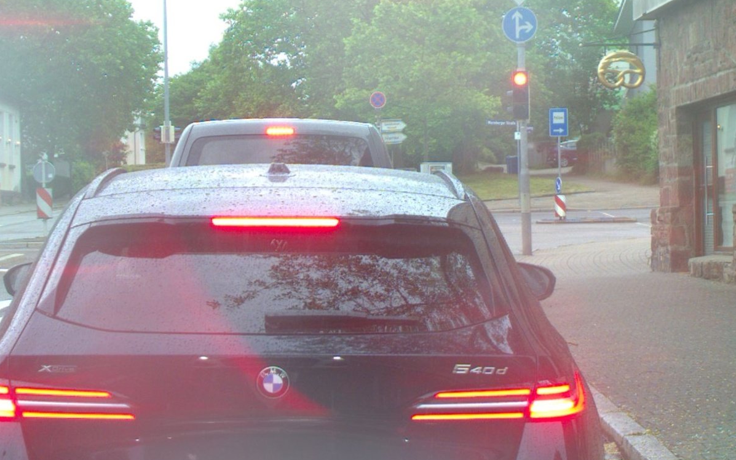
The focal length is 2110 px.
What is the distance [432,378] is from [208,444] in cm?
59

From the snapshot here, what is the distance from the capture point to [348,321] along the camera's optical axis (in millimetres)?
5290

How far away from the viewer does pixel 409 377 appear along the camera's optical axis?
5.28 m

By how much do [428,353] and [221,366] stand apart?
522 mm

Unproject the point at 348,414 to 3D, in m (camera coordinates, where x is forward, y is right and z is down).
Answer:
(5.30, -0.05, 0.46)

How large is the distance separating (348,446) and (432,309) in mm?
403

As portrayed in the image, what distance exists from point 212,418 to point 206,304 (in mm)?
288

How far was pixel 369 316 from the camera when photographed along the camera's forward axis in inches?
209

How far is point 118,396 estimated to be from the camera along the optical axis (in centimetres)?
534

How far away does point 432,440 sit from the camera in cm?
532

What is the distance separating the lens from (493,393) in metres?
5.32

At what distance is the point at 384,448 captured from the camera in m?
5.30

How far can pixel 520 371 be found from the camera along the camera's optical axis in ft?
17.5

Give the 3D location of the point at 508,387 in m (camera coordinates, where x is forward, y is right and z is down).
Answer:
(5.40, 0.36, 0.40)

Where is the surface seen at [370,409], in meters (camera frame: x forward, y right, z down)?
(5.30, 0.01, 0.45)

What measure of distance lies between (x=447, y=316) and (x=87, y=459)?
0.98 metres

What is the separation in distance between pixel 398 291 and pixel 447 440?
394mm

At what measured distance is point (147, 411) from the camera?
5316 mm
